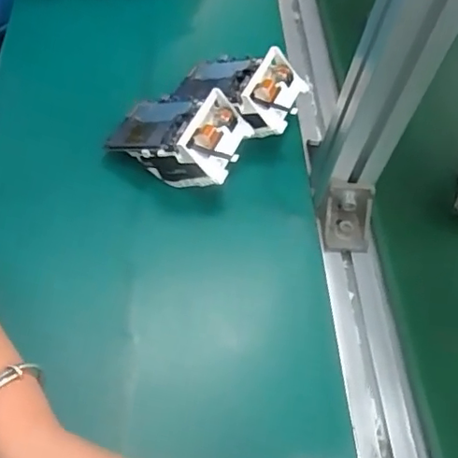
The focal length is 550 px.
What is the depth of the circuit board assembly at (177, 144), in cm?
48.5
